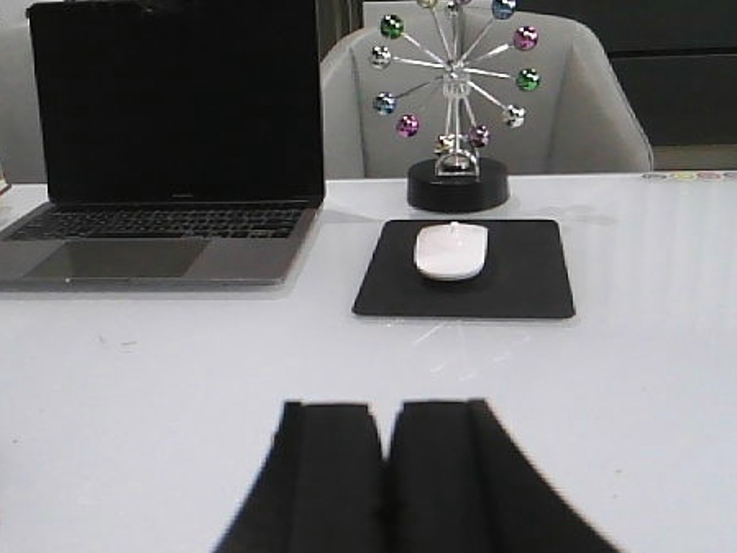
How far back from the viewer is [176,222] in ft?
2.569

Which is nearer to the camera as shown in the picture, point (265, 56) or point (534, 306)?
point (534, 306)

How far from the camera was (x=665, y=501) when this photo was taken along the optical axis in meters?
0.400

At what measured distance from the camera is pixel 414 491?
97mm

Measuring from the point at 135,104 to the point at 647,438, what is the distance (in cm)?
60.6

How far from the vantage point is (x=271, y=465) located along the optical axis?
99 mm

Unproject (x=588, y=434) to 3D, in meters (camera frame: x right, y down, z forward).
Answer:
(0.122, 0.087, 0.452)

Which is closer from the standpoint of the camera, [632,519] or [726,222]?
[632,519]

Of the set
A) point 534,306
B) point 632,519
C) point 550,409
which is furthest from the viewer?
point 534,306

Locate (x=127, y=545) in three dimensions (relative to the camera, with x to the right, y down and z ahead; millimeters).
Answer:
(-115, 128, 393)

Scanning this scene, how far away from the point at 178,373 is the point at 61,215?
1.169 ft

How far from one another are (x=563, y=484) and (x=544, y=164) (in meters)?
0.651

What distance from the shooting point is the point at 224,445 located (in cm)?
46.2

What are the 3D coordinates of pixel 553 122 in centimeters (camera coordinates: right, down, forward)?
(22.9, -19.0, 98.9)

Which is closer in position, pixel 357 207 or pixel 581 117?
pixel 357 207

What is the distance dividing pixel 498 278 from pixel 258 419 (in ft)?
0.809

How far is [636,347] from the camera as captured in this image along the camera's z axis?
535 mm

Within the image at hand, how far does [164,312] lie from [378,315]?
0.545 ft

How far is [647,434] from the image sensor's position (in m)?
0.449

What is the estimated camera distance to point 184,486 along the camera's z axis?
431 millimetres

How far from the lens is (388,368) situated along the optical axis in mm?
530

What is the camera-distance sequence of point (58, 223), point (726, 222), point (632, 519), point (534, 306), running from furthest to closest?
point (58, 223) > point (726, 222) > point (534, 306) > point (632, 519)

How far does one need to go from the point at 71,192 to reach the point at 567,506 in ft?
2.780
